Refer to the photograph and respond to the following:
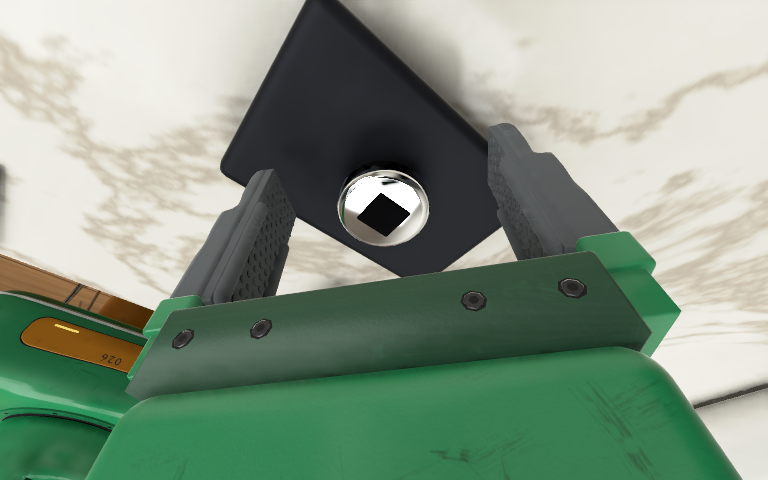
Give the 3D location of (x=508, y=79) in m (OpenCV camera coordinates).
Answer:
(0.069, -0.089, 0.180)

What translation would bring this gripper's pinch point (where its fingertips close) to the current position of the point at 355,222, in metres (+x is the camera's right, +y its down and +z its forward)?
(-0.014, 0.021, 0.019)

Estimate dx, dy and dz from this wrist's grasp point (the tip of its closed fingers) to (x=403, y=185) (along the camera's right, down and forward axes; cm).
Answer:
(1.0, 0.4, 0.4)

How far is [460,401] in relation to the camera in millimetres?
48

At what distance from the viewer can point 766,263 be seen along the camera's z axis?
0.891 ft

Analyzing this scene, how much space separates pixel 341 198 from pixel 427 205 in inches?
1.71

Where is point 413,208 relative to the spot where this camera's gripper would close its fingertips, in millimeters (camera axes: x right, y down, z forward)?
(15, 14, 13)

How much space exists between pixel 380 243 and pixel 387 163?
0.045 metres

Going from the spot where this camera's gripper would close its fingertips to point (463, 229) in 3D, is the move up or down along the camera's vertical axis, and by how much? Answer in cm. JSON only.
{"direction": "down", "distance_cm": 2.3}

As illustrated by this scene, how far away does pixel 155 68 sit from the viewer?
178 mm

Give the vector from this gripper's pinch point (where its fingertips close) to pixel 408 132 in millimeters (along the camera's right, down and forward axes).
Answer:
(13, -25, 15)

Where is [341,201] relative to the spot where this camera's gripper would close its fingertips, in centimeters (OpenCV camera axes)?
(-2.1, 1.1, 1.1)

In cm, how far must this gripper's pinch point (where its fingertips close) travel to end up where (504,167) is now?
5.7

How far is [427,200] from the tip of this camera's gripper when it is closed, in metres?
0.027

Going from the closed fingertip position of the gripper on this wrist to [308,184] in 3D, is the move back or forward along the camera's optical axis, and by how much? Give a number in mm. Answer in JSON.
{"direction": "forward", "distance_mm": 35}

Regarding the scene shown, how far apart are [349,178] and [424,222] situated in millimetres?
45

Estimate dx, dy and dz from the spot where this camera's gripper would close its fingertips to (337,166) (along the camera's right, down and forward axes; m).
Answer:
(-0.025, -0.010, 0.028)

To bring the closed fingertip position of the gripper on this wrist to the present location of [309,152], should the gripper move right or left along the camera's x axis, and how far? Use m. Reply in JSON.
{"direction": "left", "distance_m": 0.039}

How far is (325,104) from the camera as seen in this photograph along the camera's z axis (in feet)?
0.515

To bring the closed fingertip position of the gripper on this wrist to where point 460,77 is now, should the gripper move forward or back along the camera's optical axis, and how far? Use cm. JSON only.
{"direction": "forward", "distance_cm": 2.9}
